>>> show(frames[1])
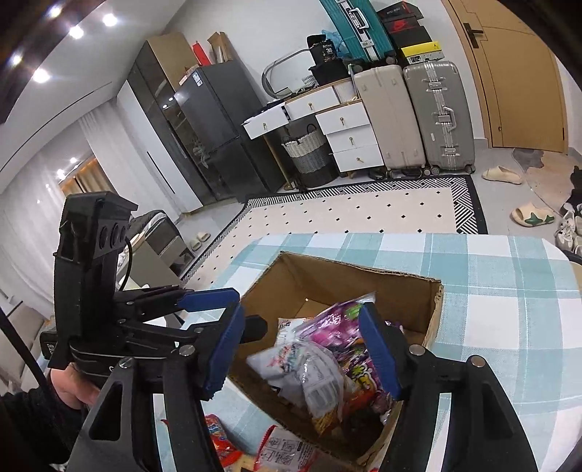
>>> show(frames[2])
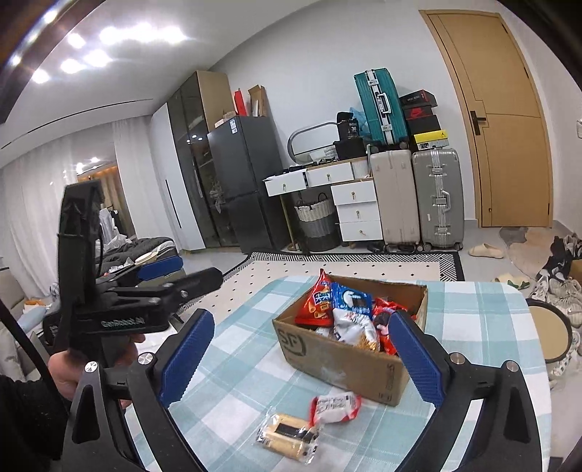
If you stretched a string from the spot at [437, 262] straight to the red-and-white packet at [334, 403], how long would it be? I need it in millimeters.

1479

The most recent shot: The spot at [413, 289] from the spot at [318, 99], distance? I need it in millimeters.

2232

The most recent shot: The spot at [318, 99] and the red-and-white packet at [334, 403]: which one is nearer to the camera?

red-and-white packet at [334, 403]

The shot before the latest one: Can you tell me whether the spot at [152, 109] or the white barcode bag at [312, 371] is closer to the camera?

white barcode bag at [312, 371]

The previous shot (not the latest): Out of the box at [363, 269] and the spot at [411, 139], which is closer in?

box at [363, 269]

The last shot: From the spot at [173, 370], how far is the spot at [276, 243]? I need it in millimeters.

2253

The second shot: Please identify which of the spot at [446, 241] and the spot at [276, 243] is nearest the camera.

spot at [446, 241]

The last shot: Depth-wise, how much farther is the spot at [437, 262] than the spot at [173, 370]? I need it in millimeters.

1307

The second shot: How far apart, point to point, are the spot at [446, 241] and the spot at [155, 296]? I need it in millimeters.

1781

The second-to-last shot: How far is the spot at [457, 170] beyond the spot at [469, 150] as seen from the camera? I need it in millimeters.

172

